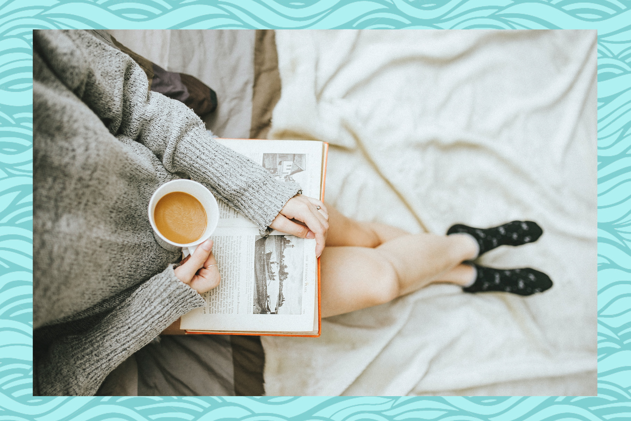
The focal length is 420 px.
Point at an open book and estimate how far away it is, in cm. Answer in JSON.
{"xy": [265, 262], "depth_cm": 68.7}
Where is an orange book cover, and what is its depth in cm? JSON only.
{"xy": [319, 295], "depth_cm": 68.1}
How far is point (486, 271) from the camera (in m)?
0.947
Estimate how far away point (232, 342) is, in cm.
83.6
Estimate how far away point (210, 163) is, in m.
0.657
